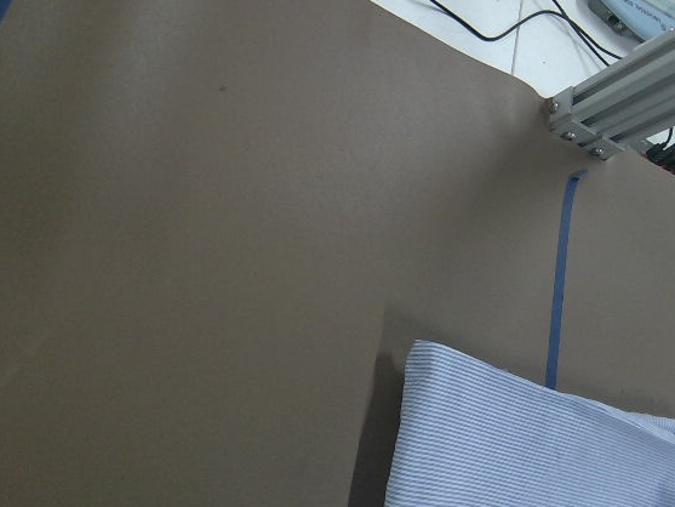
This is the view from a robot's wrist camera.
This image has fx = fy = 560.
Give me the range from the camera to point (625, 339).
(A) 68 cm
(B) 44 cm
(B) 44 cm

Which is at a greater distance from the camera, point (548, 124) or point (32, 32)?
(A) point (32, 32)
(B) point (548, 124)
(B) point (548, 124)

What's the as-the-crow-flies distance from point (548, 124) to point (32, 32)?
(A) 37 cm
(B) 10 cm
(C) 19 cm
(A) 37 cm

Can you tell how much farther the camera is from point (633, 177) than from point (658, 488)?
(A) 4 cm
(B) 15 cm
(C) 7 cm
(C) 7 cm

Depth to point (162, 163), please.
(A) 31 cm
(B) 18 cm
(A) 31 cm

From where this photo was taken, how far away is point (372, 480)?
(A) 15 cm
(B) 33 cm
(B) 33 cm

